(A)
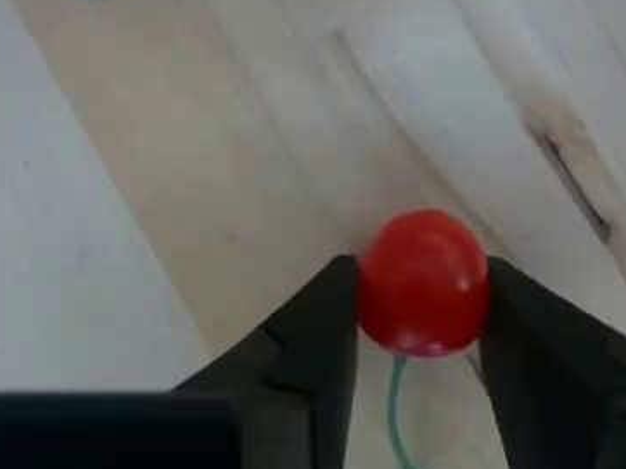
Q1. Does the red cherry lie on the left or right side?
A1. right

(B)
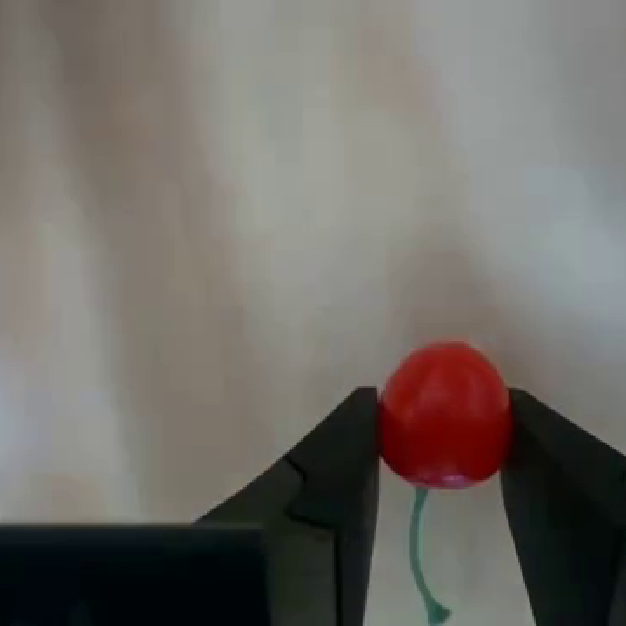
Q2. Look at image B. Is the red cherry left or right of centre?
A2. right

